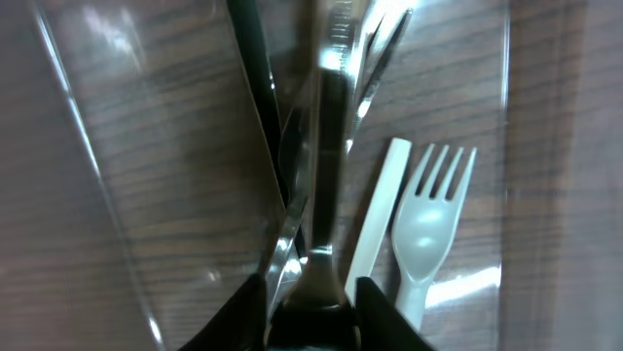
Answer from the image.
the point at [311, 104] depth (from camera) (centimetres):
11.7
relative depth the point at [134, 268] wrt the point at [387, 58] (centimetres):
2.5
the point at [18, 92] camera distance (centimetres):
11.8
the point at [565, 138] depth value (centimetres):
12.5
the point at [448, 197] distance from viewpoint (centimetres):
13.2
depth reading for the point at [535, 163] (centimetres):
12.8
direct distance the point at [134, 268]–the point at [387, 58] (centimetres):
14.0
